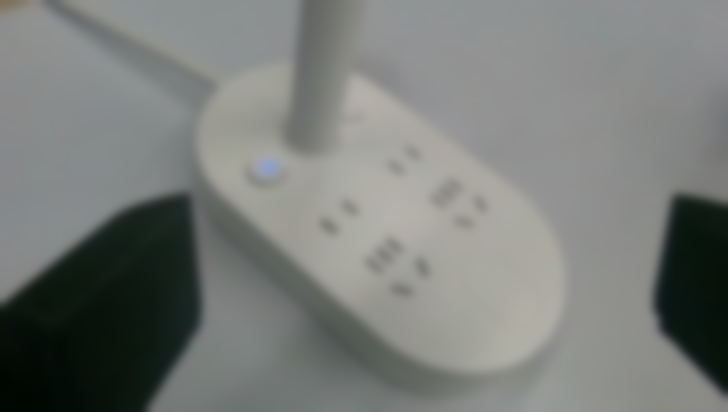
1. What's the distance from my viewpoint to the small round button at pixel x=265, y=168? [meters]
roughly 0.222 m
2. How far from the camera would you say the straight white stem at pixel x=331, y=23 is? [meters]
roughly 0.177 m
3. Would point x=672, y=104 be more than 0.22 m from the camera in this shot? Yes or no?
yes
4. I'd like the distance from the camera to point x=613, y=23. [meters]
roughly 0.394 m
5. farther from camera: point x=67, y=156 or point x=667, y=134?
point x=667, y=134
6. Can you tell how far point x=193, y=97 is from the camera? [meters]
roughly 0.279 m
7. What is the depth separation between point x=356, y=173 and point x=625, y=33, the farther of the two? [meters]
roughly 0.159 m
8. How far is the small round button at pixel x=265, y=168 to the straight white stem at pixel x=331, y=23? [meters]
roughly 0.071 m
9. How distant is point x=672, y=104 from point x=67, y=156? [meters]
roughly 0.363 m
